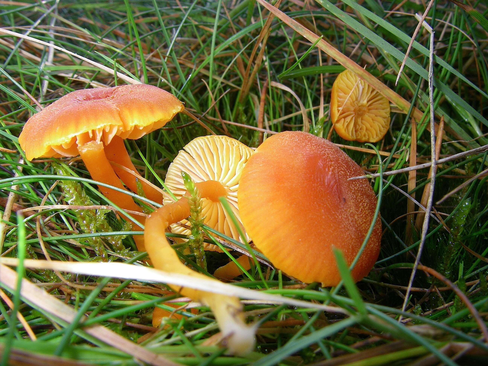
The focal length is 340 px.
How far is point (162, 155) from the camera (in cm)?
9.9
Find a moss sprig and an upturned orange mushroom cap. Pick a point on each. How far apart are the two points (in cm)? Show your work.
Moss sprig: pixel (195, 221), depth: about 6.2 cm
Upturned orange mushroom cap: pixel (102, 133), depth: about 6.7 cm
Offset in the image plane: about 2.5 cm
Depth offset = 6.7 - 6.2 = 0.5 cm
Straight-line distance = sqrt(offset in the image plane^2 + depth offset^2) = sqrt(2.5^2 + 0.5^2) = 2.5 cm
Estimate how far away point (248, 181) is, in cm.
6.1
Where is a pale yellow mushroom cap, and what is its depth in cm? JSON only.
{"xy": [210, 168], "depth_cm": 8.0}
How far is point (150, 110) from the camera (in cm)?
6.4
